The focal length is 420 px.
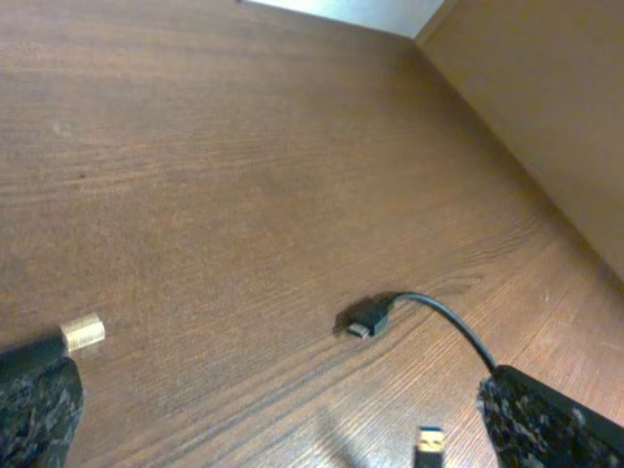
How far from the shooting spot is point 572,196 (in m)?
0.71

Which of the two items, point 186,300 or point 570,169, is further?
point 570,169

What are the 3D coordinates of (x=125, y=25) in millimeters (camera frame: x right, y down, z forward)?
(-164, -183, 361)

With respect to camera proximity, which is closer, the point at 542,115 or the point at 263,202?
the point at 263,202

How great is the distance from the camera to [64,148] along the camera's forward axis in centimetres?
25.4

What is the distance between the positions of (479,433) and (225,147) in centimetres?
28.8

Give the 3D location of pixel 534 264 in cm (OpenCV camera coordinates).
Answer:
(27.6, 3.8, 53.6)

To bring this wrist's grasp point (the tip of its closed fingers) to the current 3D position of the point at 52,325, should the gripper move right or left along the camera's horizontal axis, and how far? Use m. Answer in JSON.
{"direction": "left", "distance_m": 0.118}

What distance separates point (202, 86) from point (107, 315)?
0.766 feet

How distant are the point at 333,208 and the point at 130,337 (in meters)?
0.21

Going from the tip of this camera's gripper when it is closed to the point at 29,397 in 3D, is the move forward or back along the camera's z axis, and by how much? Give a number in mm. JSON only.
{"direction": "back", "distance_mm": 23}

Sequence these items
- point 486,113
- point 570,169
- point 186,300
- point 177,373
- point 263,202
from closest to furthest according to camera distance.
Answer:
point 177,373 < point 186,300 < point 263,202 < point 570,169 < point 486,113

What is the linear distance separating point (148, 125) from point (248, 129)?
92mm

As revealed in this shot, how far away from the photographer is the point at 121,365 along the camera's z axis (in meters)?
0.20

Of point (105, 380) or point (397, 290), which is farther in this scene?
point (397, 290)

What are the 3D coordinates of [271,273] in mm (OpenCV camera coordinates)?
(-28, 27, 288)

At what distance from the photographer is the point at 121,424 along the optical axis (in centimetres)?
18.7

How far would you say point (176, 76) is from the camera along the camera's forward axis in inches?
14.07

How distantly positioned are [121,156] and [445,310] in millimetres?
285

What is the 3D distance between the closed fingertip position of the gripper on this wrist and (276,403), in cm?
15.4

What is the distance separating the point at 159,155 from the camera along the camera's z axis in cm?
29.4

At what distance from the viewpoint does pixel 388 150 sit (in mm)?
495

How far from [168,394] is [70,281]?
0.08 m

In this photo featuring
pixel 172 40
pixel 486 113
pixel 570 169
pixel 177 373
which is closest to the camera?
pixel 177 373

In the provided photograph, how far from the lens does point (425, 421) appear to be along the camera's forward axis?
28.8cm

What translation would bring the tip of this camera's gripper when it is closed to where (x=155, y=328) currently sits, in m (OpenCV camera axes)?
(-0.078, 0.016, 0.126)

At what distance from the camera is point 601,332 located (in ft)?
1.73
